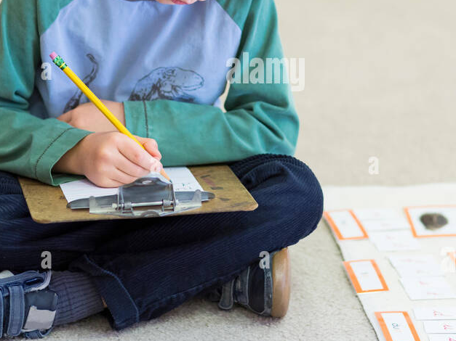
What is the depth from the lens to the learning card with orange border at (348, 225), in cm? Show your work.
Edges: (324, 213), (367, 237)
True size parallel to the image plane ≈ 6.4 cm
Apparent size = √((367 − 324)² + (237 − 213)²) = 49 px
Focal length ≈ 1110 px
Distance from the camera = focal length × true size ÷ apparent size = 1110 × 6.4 ÷ 49 = 145.0 cm
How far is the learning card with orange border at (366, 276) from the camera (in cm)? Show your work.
Edges: (344, 262), (388, 289)
True size parallel to the image plane ≈ 6.3 cm
Apparent size = √((388 − 344)² + (289 − 262)²) = 52 px
Distance from the camera = focal length × true size ÷ apparent size = 1110 × 6.3 ÷ 52 = 134.5 cm
